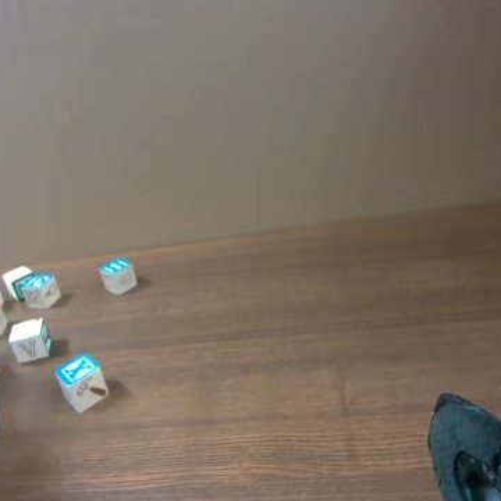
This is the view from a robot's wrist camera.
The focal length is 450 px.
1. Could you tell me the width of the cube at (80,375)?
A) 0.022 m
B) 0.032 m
B)
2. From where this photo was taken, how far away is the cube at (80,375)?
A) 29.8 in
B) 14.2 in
B)
